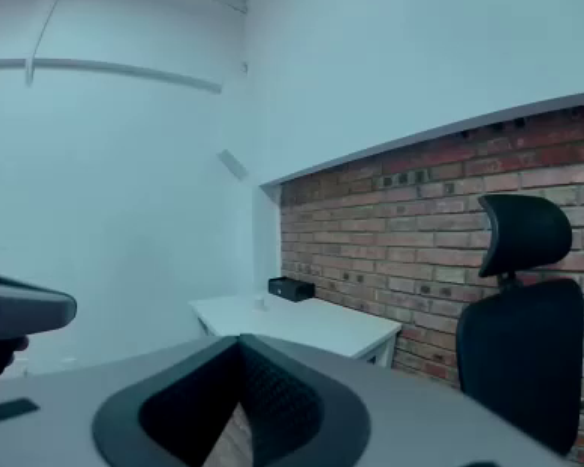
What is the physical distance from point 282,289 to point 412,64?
1135mm

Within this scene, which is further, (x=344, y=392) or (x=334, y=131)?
(x=334, y=131)

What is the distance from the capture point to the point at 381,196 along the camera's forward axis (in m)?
0.932

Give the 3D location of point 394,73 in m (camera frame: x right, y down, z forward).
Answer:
(0.378, -0.547, 0.676)

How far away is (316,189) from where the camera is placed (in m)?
1.212

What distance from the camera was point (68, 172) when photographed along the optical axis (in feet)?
2.570

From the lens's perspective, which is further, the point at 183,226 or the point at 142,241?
the point at 183,226

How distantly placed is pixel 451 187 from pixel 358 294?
577 millimetres

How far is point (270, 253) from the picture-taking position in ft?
4.665

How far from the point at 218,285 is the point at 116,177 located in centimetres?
87.5

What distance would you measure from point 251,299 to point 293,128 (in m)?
0.921

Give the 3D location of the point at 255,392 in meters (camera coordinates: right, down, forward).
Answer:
(-0.014, 0.071, 0.088)

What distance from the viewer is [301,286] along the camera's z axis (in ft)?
3.817

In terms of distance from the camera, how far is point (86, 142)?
0.835 m

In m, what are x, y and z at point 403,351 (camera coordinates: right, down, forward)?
(0.457, 0.465, 0.832)

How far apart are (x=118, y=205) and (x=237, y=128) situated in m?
0.838

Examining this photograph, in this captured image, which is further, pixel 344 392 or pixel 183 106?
pixel 183 106

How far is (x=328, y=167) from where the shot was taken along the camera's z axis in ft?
3.748

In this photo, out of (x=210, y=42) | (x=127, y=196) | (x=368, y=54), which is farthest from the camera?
(x=210, y=42)

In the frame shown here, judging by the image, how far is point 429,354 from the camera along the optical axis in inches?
29.69

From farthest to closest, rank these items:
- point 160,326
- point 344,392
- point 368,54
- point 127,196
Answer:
point 160,326 → point 127,196 → point 368,54 → point 344,392

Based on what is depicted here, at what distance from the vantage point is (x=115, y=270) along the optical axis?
3.133 ft

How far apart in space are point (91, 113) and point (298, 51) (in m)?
1.183
